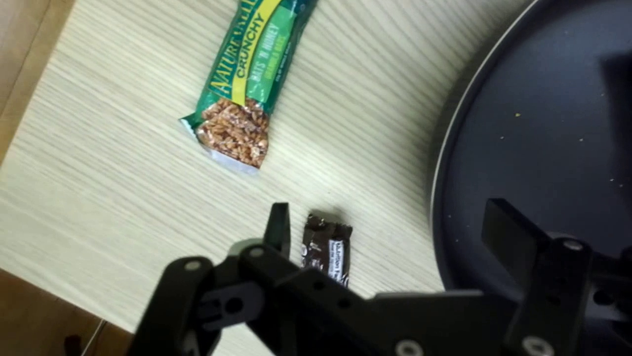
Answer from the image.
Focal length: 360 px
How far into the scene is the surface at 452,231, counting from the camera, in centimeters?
Approximately 25.2 cm.

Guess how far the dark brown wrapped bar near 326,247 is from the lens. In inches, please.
About 9.4 in.

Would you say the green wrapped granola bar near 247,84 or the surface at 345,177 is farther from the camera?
The surface at 345,177 is further.

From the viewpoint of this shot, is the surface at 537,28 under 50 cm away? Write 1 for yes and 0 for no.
1

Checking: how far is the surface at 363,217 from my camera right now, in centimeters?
Around 26.0 cm.

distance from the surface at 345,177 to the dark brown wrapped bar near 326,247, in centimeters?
Roughly 5.0 cm.

